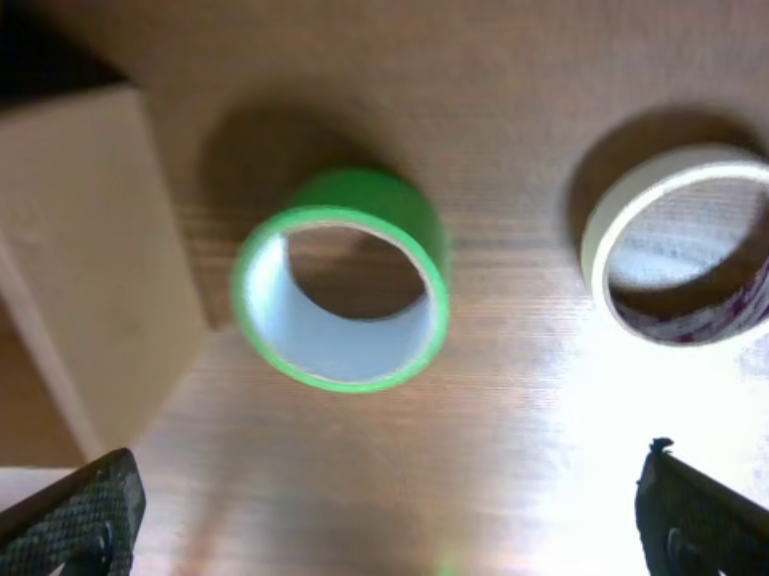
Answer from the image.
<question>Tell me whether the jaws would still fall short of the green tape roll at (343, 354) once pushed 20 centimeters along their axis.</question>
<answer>no</answer>
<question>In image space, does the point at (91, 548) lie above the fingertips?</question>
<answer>no</answer>
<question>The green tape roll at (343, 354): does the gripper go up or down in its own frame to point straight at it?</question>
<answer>down</answer>
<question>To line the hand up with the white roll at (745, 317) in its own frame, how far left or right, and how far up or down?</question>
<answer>15.9 centimeters right, 3.8 centimeters down</answer>
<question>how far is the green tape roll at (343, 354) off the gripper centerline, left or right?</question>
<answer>2.3 centimeters left</answer>
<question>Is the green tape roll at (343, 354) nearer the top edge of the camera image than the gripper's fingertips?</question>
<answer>yes</answer>
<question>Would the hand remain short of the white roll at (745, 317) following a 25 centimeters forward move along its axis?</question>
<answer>no</answer>
